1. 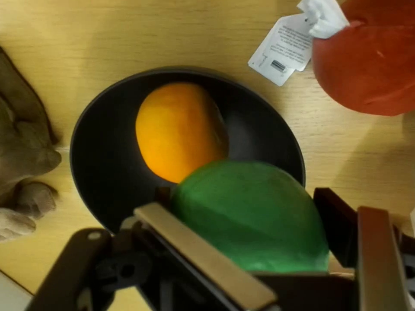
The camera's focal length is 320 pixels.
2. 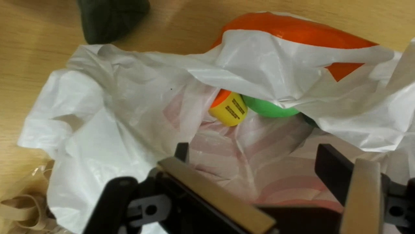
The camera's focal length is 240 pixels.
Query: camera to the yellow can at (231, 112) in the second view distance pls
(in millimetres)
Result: Roughly 253 mm
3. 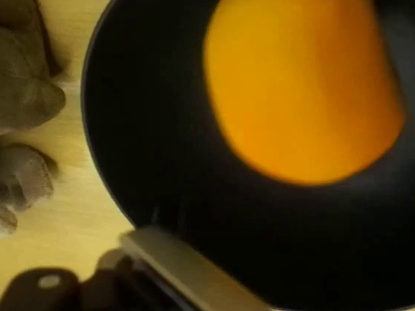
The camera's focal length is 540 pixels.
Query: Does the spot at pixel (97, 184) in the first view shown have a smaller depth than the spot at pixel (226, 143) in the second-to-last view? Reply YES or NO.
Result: YES
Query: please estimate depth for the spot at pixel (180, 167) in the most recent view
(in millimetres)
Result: Roughly 264 mm
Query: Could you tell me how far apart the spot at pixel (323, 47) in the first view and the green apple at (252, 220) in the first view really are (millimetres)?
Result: Roughly 117 mm
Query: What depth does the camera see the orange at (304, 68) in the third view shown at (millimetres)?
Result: Roughly 158 mm
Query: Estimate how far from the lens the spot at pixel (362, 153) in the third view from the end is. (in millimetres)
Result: Roughly 276 mm
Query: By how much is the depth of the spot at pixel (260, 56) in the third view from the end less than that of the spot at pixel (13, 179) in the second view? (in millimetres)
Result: 40 mm
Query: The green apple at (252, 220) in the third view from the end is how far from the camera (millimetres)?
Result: Roughly 123 mm
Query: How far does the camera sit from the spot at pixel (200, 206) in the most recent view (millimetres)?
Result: Roughly 269 mm
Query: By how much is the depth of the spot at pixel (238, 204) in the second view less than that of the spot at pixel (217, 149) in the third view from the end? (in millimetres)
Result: 122 mm
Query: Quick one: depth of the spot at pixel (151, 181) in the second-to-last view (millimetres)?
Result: Roughly 112 mm
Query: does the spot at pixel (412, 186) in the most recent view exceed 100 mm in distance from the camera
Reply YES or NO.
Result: YES
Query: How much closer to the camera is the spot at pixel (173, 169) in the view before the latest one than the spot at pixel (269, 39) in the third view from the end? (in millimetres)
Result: 121 mm
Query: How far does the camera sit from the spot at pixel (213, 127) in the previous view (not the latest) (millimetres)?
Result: Roughly 308 mm
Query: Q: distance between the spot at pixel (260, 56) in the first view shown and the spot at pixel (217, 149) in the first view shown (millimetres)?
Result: Roughly 84 mm
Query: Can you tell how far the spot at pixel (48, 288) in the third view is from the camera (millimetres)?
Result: Roughly 104 mm
